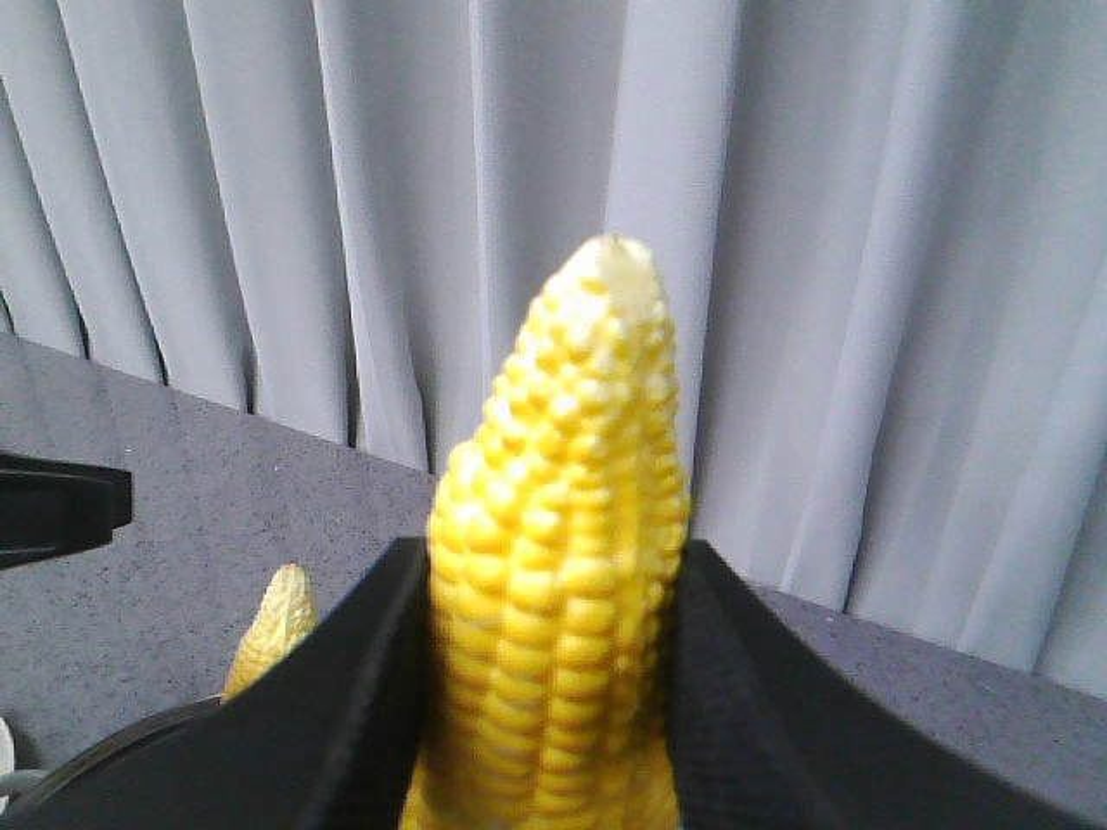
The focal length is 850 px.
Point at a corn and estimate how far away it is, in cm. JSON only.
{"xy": [559, 517], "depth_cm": 9.4}
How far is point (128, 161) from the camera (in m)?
0.76
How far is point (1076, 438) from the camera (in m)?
0.52
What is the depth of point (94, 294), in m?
0.91
